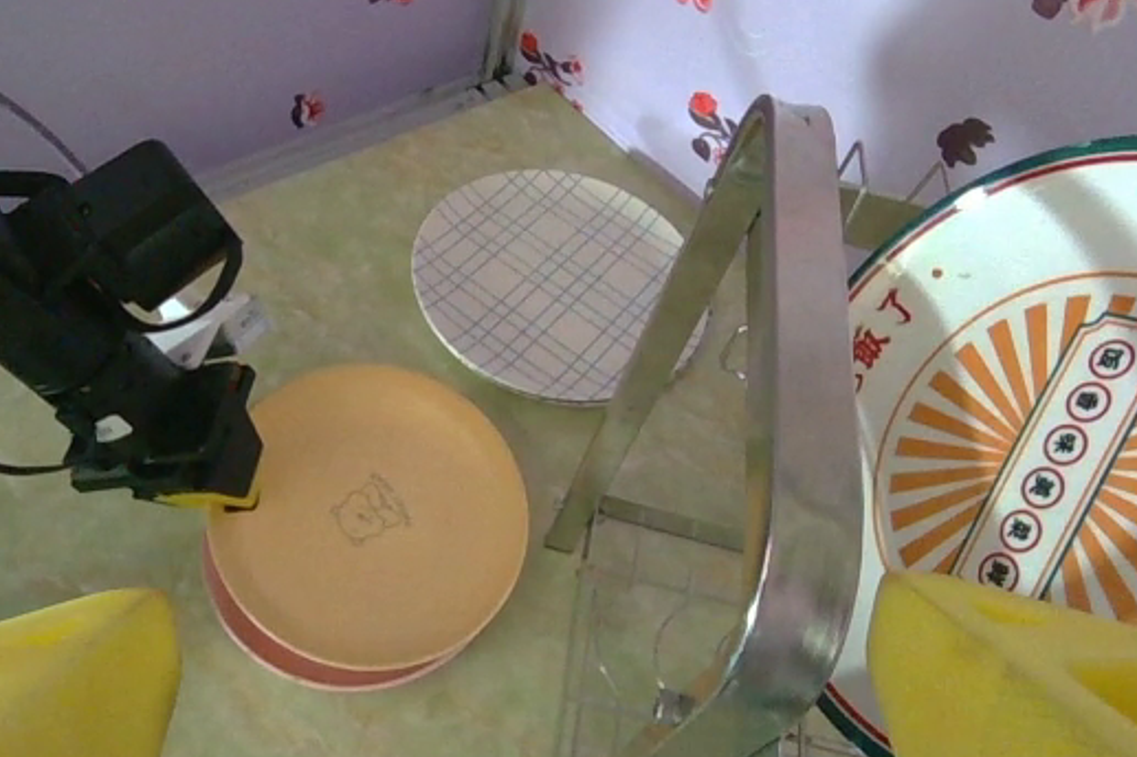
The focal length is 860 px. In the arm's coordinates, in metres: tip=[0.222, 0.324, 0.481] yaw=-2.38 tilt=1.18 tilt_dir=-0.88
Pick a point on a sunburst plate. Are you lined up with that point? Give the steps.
Sunburst plate: at (1030, 436)
Spot straight below the gripper: below the picture
Offset right in the picture ≈ 0.156 m
Offset up in the picture ≈ 0.089 m
Picture right, in the arm's axes = (cos(yaw), sin(yaw)) = (cos(-2.38), sin(-2.38)) = (-0.724, -0.690)
Picture up, in the arm's axes = (-sin(yaw), cos(yaw)) = (0.690, -0.724)
Move = offset right × picture right + offset up × picture up = 0.156 × (-0.724, -0.690) + 0.089 × (0.690, -0.724) = (-0.052, -0.172) m
New position = tip + move = (0.222, 0.324) + (-0.052, -0.172) = (0.170, 0.152) m
Distance to move = √((-0.052)² + (-0.172)²) = 0.180 m
Lined up (within 0.02 m)? 0.180 ≥ 0.02, so no
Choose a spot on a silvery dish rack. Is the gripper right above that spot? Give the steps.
Silvery dish rack: at (788, 417)
Spot straight below the gripper: below the picture
Offset right in the picture ≈ 0.070 m
Offset up in the picture ≈ 0.070 m
Picture right, in the arm's axes = (cos(yaw), sin(yaw)) = (cos(-2.38), sin(-2.38)) = (-0.724, -0.690)
Picture up, in the arm's axes = (-sin(yaw), cos(yaw)) = (0.690, -0.724)
Move = offset right × picture right + offset up × picture up = 0.070 × (-0.724, -0.690) + 0.070 × (0.690, -0.724) = (-0.002, -0.099) m
New position = tip + move = (0.222, 0.324) + (-0.002, -0.099) = (0.220, 0.225) m
Distance to move = √((-0.002)² + (-0.099)²) = 0.099 m
Lined up (within 0.02 m)? 0.099 ≥ 0.02, so no
